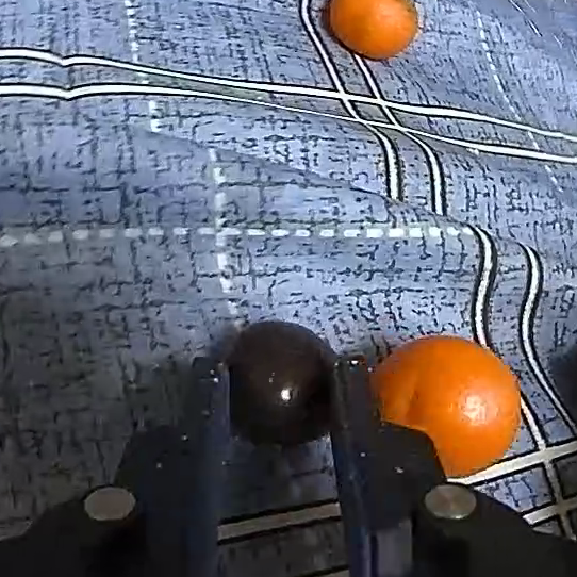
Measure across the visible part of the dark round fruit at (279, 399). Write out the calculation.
Actual size: about 2.5 cm
Edge pixels: (279, 320), (279, 446)
Size in pixels = 446 - 320 = 126 px
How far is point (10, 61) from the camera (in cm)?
16.6
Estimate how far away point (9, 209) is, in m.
0.14
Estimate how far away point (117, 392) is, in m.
0.12
